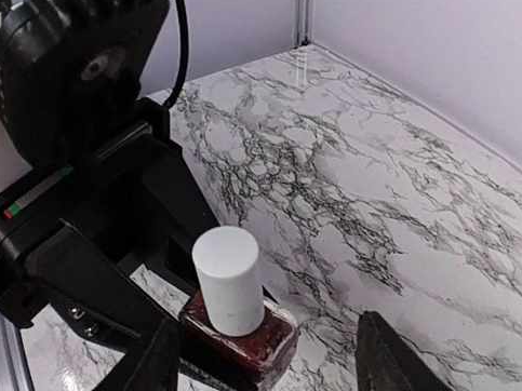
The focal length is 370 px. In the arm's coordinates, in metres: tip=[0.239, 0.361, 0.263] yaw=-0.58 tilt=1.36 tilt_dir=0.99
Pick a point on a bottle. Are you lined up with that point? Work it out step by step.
Bottle: pixel (249, 327)
Spot straight below the gripper: (267, 334)
Offset right in the picture: about -0.006 m
Offset up in the picture: about 0.001 m
Picture right, in the arm's axes = (cos(yaw), sin(yaw)) = (cos(-0.58), sin(-0.58)) = (0.836, -0.548)
Picture up, in the arm's axes = (-sin(yaw), cos(yaw)) = (0.548, 0.836)
Move = offset right * picture right + offset up * picture up = -0.006 * (0.836, -0.548) + 0.001 * (0.548, 0.836) = (-0.004, 0.004) m
New position = tip + move = (0.239, 0.361) + (-0.004, 0.004) = (0.235, 0.365) m
Length of the move = sqrt((-0.004)^2 + 0.004^2) = 0.006 m
Lined up (within 0.02 m)? 0.006 < 0.02, so yes
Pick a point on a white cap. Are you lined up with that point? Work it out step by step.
White cap: pixel (225, 252)
Spot straight below the gripper: (267, 334)
Offset right in the picture: about -0.010 m
Offset up in the picture: about 0.008 m
Picture right, in the arm's axes = (cos(yaw), sin(yaw)) = (cos(-0.58), sin(-0.58)) = (0.836, -0.548)
Picture up, in the arm's axes = (-sin(yaw), cos(yaw)) = (0.548, 0.836)
Move = offset right * picture right + offset up * picture up = -0.010 * (0.836, -0.548) + 0.008 * (0.548, 0.836) = (-0.004, 0.012) m
New position = tip + move = (0.239, 0.361) + (-0.004, 0.012) = (0.235, 0.373) m
Length of the move = sqrt((-0.004)^2 + 0.012^2) = 0.013 m
Lined up (within 0.02 m)? 0.013 < 0.02, so yes
